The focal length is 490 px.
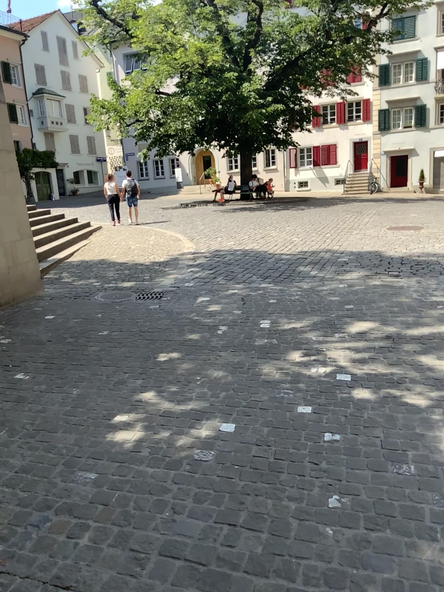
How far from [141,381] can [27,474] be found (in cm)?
117

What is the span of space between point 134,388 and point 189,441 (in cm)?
86

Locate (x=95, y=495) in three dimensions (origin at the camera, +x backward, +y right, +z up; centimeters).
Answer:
(-225, -59, -92)

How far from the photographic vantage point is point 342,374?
11.6 feet

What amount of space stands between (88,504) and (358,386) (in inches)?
75.8

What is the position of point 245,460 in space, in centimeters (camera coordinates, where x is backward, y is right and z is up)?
(-248, 11, -84)

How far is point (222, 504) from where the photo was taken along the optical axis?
84.6 inches

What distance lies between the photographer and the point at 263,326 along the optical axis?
183 inches

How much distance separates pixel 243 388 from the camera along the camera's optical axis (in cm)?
335

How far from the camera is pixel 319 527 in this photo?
6.52 ft

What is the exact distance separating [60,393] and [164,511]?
1550 mm

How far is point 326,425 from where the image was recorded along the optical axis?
2.81 m

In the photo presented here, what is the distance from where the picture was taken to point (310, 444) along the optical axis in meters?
2.62

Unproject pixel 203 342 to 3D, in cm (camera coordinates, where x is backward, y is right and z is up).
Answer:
(-428, -17, -42)

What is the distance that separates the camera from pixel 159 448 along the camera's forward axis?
2.61 metres

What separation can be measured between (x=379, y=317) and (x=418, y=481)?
266 cm

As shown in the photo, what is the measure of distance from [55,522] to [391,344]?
295cm

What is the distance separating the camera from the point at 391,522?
2.00m
